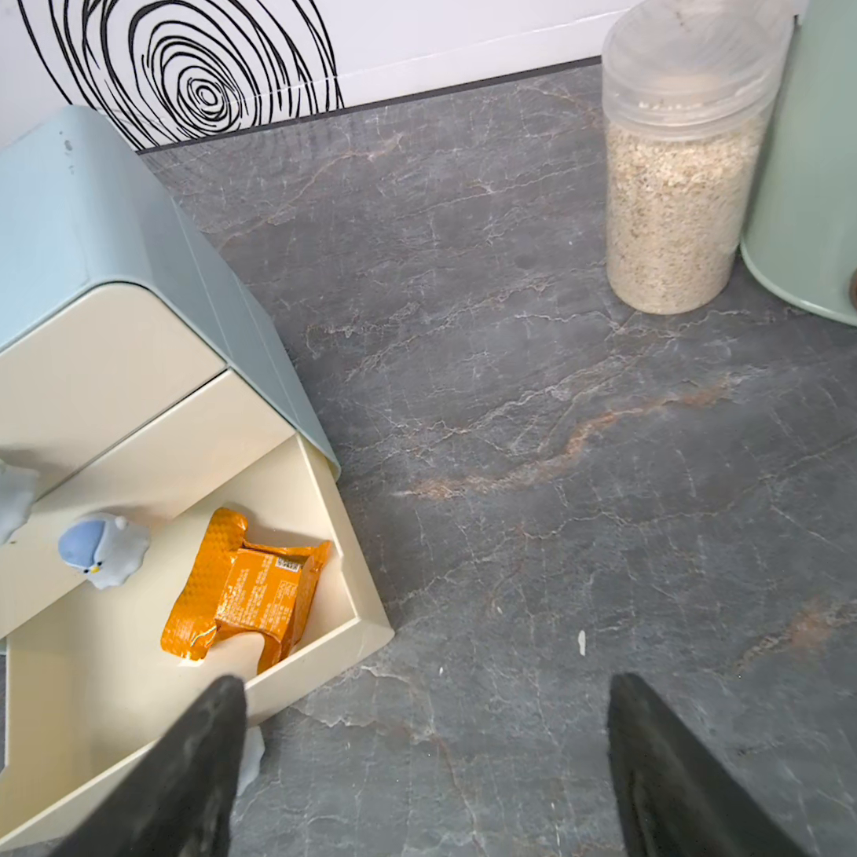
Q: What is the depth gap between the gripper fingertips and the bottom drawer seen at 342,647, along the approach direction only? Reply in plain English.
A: The approach depth from the fingertips to the bottom drawer seen at 342,647 is about 8.8cm.
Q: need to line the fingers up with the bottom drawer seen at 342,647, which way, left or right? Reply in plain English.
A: To center on the bottom drawer seen at 342,647, the arm must translate left.
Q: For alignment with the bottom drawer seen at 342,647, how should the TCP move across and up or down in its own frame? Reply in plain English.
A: In the tool frame, pointing the fingers straight at the bottom drawer seen at 342,647 calls for a shift of 3.6cm left and 9.7cm down.
